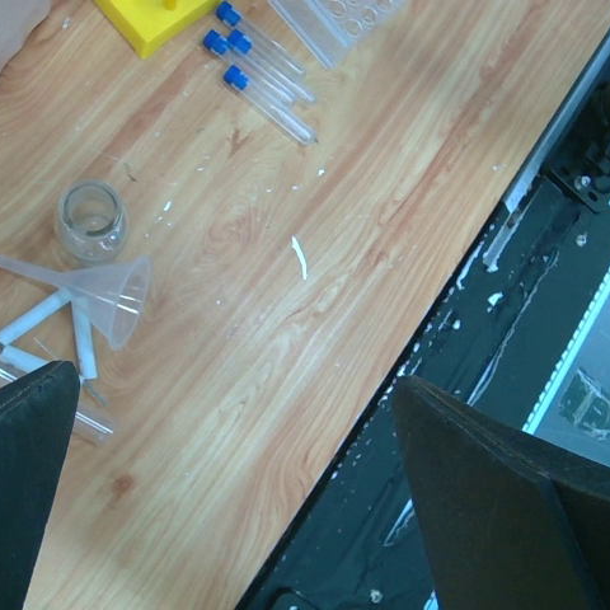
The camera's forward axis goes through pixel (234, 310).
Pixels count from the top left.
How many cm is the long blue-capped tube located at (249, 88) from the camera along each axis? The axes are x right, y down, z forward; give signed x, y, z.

(1.2, -17.2, 42.3)

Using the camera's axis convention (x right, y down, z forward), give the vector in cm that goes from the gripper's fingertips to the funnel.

(-7.7, -3.4, 19.5)

